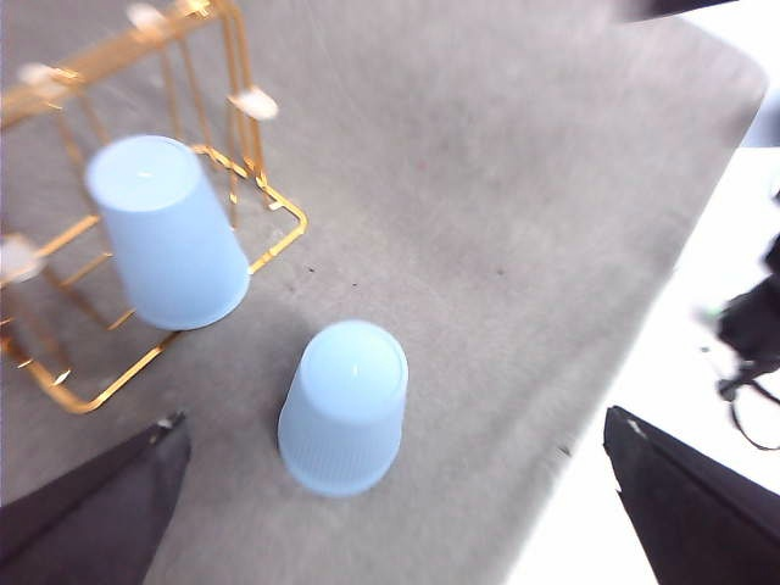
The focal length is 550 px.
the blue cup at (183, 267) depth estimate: 33.5 centimeters
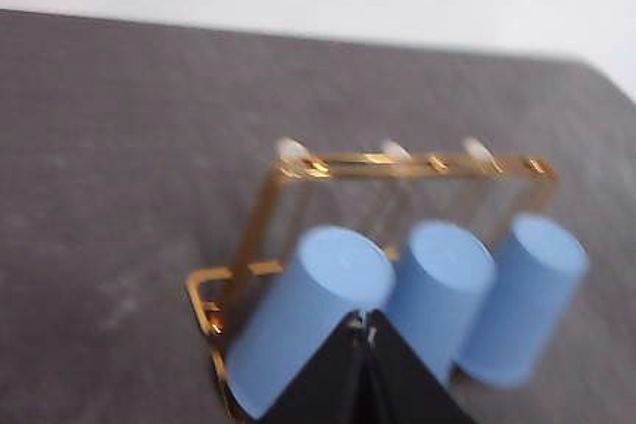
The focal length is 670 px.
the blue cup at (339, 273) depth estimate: 37.3 centimeters
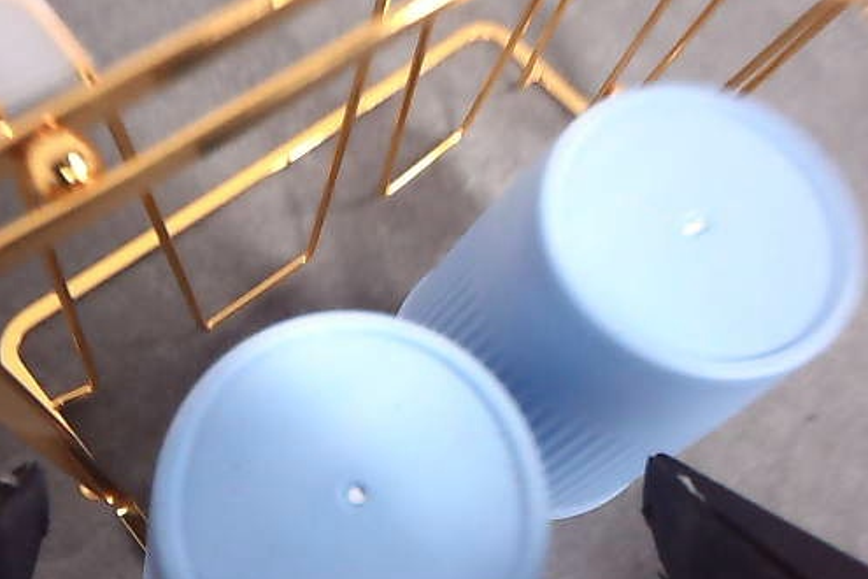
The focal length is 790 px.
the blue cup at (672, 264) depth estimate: 13.5 centimeters
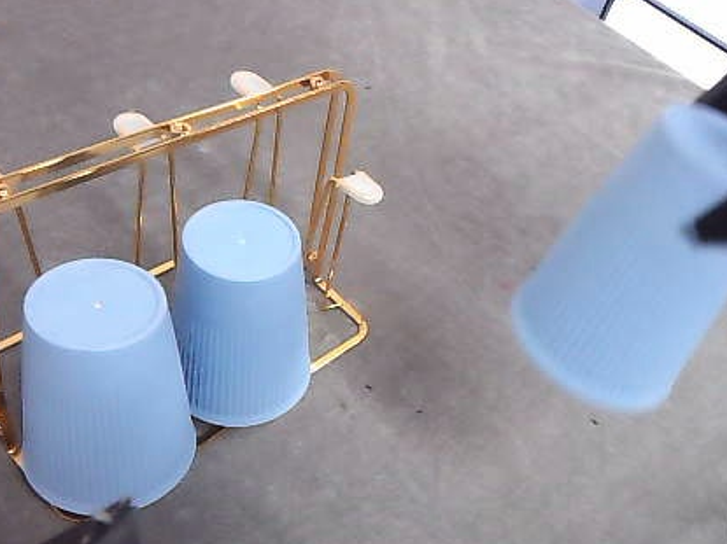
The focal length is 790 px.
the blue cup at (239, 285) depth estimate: 37.7 centimeters
